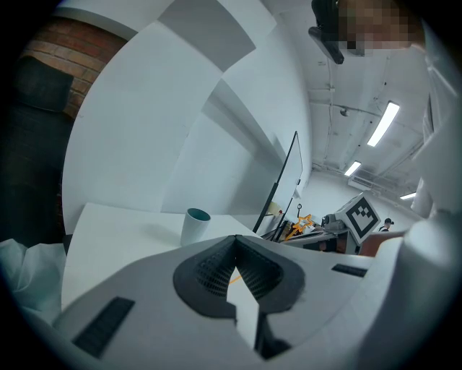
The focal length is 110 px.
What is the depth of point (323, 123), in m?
1.905
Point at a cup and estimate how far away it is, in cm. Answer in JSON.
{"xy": [195, 225], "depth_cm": 29.1}
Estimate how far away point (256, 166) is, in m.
1.183
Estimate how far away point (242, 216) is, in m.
1.332
